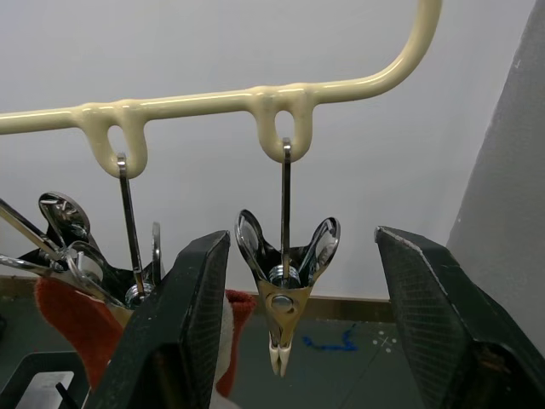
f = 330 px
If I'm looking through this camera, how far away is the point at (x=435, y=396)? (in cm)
I'd estimate 6.9 centimetres.
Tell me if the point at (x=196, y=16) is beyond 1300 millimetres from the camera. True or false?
False
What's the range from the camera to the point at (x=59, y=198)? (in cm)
Its depth is about 11.9 centimetres.
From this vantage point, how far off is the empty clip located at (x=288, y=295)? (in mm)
124 millimetres from the camera.
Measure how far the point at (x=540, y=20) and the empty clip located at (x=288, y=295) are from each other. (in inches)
approx 30.3 inches
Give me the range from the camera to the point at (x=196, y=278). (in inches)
It's about 2.9 inches away.
